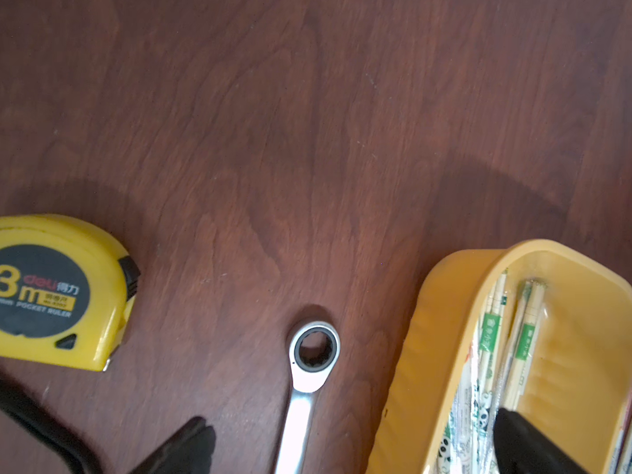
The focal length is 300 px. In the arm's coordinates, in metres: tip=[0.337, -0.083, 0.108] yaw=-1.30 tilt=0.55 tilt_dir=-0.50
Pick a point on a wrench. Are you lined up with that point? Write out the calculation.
Wrench: at (305, 394)
Where the gripper would land: (302, 331)
Gap right in the picture ≈ 0.003 m
Gap up in the picture ≈ -0.039 m
Picture right, in the arm's axes = (cos(yaw), sin(yaw)) = (cos(-1.30), sin(-1.30)) = (0.267, -0.964)
Picture up, in the arm's axes = (-sin(yaw), cos(yaw)) = (0.964, 0.267)
Move = gap right × picture right + gap up × picture up = 0.003 × (0.267, -0.964) + (-0.039) × (0.964, 0.267) = (-0.037, -0.013) m
Target = tip + move = (0.337, -0.083) + (-0.037, -0.013) = (0.300, -0.096) m
Distance to move = √((-0.037)² + (-0.013)²) = 0.039 m
Lined up (within 0.02 m)? 0.039 ≥ 0.02, so no
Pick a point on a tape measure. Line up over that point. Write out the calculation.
Tape measure: at (36, 293)
Where the gripper would land: (302, 331)
Gap right in the picture ≈ -0.106 m
Gap up in the picture ≈ 0.034 m
Picture right, in the arm's axes = (cos(yaw), sin(yaw)) = (cos(-1.30), sin(-1.30)) = (0.267, -0.964)
Picture up, in the arm's axes = (-sin(yaw), cos(yaw)) = (0.964, 0.267)
Move = gap right × picture right + gap up × picture up = -0.106 × (0.267, -0.964) + 0.034 × (0.964, 0.267) = (0.004, 0.111) m
Target = tip + move = (0.337, -0.083) + (0.004, 0.111) = (0.341, 0.028) m
Distance to move = √(0.004² + 0.111²) = 0.111 m
Lined up already (within 0.02 m)? 0.111 ≥ 0.02, so no
